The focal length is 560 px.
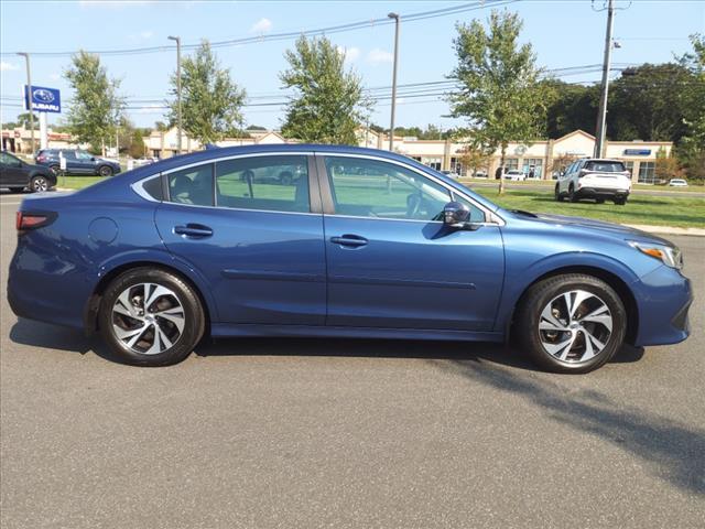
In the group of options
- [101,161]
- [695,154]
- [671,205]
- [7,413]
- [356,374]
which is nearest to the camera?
[7,413]

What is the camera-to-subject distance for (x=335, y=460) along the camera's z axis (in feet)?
9.20

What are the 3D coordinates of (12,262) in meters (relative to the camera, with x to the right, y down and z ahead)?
(-2.51, -0.01, 4.13)

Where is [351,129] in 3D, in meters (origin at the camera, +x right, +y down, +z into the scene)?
(-0.03, -6.97, 28.88)

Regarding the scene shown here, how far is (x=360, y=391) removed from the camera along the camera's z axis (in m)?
3.63

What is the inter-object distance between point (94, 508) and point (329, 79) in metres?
27.3

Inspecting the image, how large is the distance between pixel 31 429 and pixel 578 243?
11.9ft

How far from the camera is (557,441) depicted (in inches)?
119

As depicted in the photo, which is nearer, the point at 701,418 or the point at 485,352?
the point at 701,418

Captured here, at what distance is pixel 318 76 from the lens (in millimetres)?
28000

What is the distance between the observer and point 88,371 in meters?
3.95

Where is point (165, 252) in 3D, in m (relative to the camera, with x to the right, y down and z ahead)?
(-1.31, -0.08, 3.92)

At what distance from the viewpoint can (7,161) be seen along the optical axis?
19844 millimetres

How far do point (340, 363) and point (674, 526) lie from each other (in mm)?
2350

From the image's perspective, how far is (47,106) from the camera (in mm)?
35250

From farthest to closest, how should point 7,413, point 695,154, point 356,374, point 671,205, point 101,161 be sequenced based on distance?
1. point 101,161
2. point 695,154
3. point 671,205
4. point 356,374
5. point 7,413

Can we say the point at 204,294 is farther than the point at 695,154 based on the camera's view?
No

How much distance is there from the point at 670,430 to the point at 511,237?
152cm

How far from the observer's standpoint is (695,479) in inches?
104

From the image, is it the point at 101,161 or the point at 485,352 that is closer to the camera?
the point at 485,352

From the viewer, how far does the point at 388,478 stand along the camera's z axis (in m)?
2.64

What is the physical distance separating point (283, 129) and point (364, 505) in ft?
92.7

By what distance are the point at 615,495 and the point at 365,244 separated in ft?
6.89
